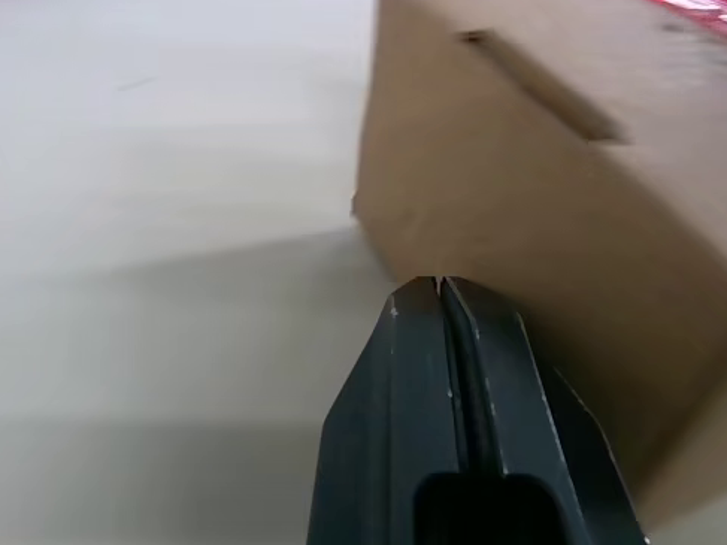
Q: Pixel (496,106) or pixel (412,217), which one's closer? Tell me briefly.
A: Pixel (496,106), I think.
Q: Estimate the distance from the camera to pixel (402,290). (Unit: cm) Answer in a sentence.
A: It's 8.3 centimeters away.
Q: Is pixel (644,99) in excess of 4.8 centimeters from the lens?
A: Yes.
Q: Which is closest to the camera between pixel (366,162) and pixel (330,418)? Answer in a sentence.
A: It looks like pixel (330,418) is nearer.
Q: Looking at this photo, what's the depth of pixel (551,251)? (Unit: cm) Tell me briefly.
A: Close to 7.5 centimeters.
